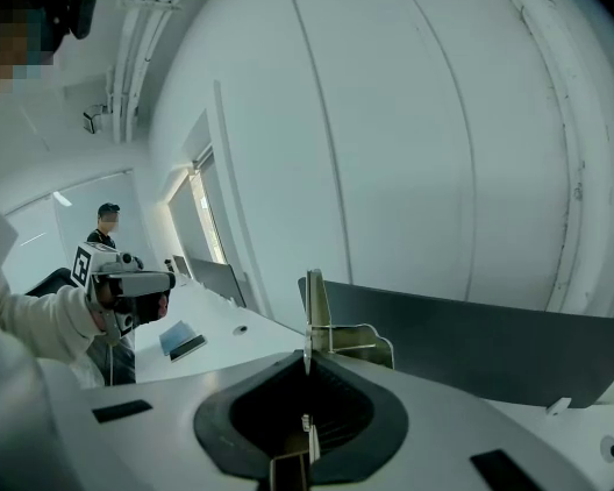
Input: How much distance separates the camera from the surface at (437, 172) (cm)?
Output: It's about 29.8 centimeters away.
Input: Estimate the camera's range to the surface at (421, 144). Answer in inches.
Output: Roughly 11.8 inches.
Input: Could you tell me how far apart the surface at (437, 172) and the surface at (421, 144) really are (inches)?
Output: It comes to 2.6 inches.
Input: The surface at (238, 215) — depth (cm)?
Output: 72.6 centimeters from the camera.
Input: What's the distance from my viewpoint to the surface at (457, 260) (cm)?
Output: About 31.1 centimeters.
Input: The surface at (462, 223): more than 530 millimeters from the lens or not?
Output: No
